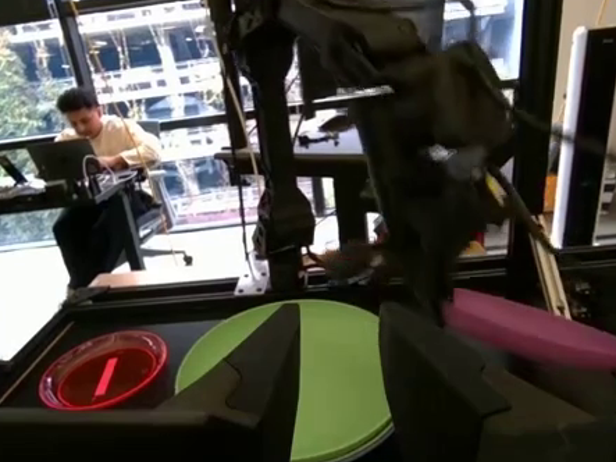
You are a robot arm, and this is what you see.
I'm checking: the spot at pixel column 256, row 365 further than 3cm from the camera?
Yes.
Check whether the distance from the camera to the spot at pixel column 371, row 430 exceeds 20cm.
Yes.
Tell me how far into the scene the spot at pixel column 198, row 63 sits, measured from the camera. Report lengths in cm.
Around 319.5cm.
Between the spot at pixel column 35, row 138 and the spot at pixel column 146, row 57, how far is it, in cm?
Around 102.2cm.
